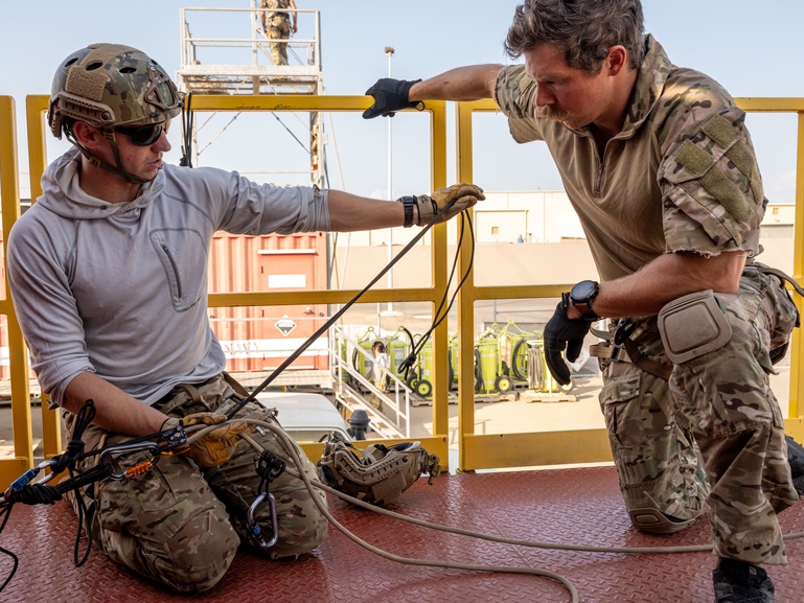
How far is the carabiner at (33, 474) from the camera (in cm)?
166.2
